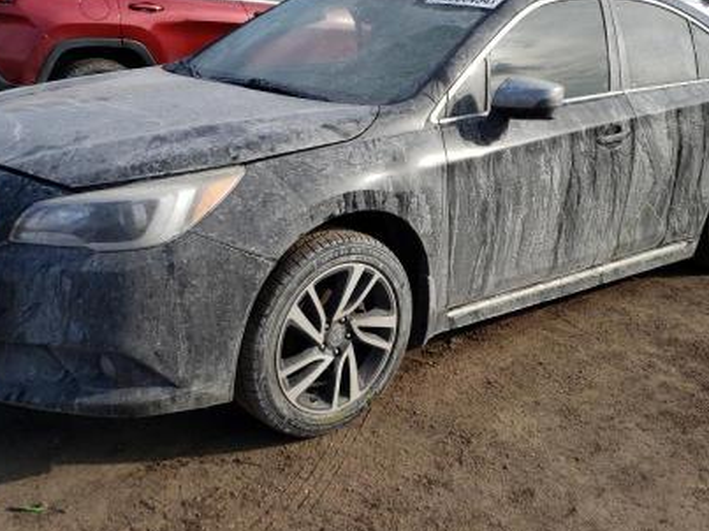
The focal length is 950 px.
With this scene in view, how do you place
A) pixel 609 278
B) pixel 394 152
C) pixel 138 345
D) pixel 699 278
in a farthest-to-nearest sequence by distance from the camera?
pixel 699 278 → pixel 609 278 → pixel 394 152 → pixel 138 345

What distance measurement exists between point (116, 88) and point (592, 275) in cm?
228

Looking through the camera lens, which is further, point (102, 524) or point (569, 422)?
point (569, 422)

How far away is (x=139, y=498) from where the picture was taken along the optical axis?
309cm

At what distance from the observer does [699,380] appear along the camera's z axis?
406cm

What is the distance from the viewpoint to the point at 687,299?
4979mm

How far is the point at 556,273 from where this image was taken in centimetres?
420

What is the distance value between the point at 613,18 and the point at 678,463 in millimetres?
2155

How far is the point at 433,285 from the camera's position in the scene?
12.1 ft

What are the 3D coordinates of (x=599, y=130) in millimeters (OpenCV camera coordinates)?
(1086, -598, 4190)

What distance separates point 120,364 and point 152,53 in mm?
4786

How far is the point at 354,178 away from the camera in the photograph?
3322mm

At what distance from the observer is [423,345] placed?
157 inches

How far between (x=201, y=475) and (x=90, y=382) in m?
0.52

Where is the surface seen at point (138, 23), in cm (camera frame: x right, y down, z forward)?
(-163, -182, 714)

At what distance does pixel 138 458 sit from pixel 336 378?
74 centimetres

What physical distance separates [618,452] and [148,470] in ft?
5.47

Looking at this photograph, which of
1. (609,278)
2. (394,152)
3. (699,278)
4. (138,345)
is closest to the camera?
(138,345)

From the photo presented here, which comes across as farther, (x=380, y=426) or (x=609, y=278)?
(x=609, y=278)

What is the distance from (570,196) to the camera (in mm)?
4097

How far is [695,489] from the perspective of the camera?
3.25 m

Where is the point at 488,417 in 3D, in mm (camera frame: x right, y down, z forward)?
(514, 584, 3673)

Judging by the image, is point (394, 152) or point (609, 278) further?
point (609, 278)
